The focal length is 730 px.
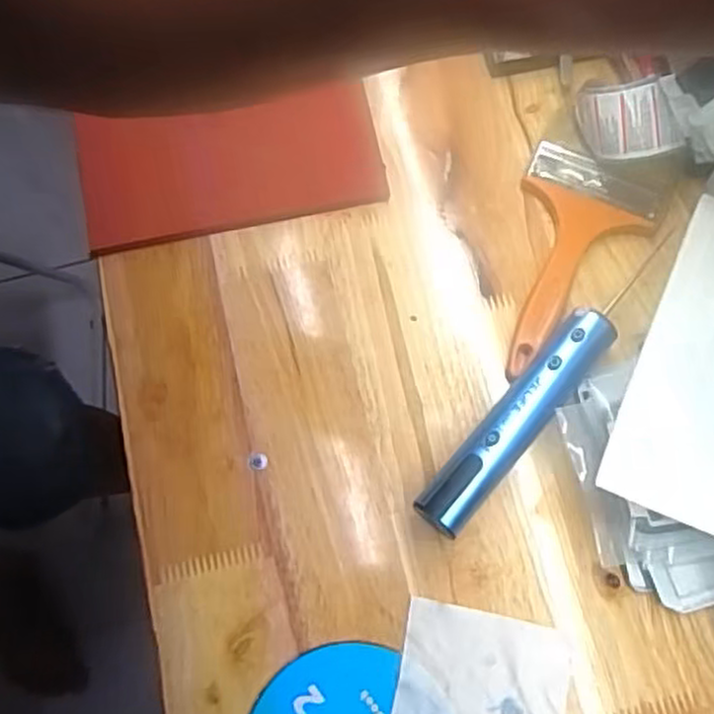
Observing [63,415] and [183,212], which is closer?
[183,212]

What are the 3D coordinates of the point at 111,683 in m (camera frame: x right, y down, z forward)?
(-0.350, 0.465, 1.036)

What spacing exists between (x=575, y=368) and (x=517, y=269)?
0.080 metres

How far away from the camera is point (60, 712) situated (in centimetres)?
101.1

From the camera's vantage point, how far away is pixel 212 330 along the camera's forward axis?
45.4 centimetres

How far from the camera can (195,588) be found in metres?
0.410

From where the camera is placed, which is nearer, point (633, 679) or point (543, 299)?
point (633, 679)

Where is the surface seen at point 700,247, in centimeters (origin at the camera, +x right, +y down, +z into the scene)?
(18.0, -5.7, 38.1)

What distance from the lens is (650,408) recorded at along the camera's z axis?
14.24 inches

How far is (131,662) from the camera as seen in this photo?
3.446 feet

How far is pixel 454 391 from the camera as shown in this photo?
44.1 cm

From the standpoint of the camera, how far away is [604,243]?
46.1 cm

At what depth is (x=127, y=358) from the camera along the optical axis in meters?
0.450

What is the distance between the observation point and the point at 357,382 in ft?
1.455

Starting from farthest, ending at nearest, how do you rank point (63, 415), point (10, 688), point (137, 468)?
point (10, 688), point (63, 415), point (137, 468)

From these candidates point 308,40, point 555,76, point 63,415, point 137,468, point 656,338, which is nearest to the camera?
point 308,40

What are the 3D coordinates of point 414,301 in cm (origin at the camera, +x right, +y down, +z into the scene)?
(3.6, -3.5, 45.9)

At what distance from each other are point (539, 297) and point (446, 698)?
0.772ft

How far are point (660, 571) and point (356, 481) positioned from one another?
17.3cm

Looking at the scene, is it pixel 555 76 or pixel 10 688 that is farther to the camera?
pixel 10 688

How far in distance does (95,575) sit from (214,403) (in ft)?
2.585

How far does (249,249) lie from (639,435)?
0.259 meters

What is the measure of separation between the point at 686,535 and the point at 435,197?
0.825 feet
